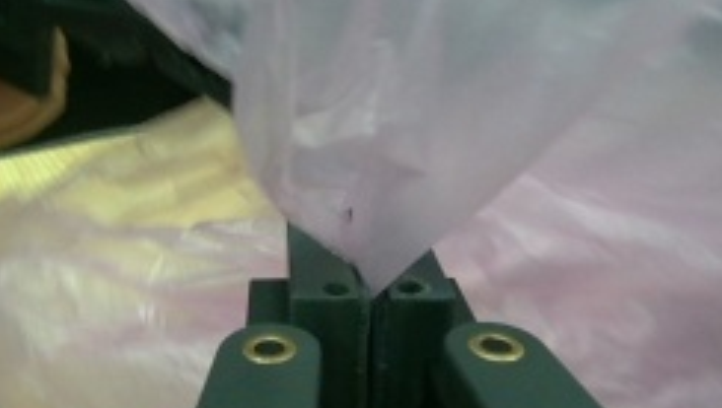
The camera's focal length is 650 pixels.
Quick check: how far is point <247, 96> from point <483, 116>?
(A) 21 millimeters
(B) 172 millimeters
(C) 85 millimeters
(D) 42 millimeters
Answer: D
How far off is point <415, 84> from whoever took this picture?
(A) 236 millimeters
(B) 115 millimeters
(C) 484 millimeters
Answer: B
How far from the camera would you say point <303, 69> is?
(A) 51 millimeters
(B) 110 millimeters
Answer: B
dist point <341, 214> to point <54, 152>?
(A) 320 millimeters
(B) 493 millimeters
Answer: B
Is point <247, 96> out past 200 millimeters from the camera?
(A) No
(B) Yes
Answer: A
